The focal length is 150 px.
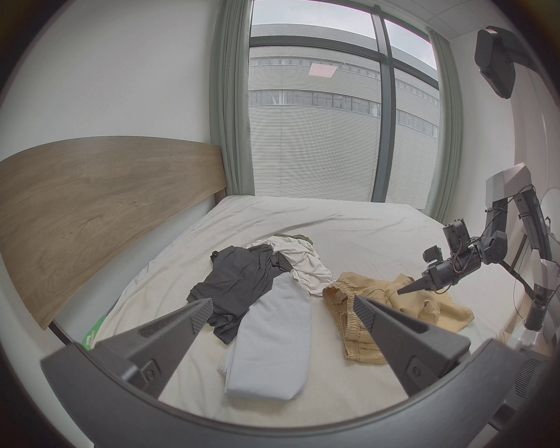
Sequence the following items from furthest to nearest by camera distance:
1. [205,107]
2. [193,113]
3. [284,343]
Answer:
[205,107]
[193,113]
[284,343]

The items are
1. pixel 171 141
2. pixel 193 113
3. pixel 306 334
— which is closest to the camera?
pixel 306 334

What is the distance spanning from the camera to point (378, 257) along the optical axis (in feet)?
1.837

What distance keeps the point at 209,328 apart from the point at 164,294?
18.8 centimetres

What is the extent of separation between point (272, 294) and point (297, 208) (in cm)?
78.0

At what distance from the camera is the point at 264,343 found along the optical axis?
25.6 centimetres

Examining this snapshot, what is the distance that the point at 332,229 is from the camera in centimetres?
79.5

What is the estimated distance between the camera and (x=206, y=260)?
1.697 feet

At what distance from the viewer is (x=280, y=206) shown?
1.130 metres

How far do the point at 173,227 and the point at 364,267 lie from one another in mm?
933

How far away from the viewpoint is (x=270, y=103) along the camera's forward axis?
3.983ft

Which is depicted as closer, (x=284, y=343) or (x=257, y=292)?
(x=284, y=343)

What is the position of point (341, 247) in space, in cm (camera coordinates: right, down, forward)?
(26.6, 10.2, 63.6)

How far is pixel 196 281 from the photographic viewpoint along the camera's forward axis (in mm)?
419

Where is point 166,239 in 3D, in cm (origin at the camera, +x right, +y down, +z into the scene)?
(-57.6, 7.8, 65.2)

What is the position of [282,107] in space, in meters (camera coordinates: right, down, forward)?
(0.018, -1.124, 1.231)

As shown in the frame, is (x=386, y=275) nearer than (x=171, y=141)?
Yes

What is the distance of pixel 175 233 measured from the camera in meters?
0.728

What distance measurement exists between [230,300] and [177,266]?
27.0cm

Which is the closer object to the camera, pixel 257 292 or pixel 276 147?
pixel 257 292

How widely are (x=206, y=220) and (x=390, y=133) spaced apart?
1.790 meters

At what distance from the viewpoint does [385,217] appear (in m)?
0.996

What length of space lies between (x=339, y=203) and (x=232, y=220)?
0.921 metres
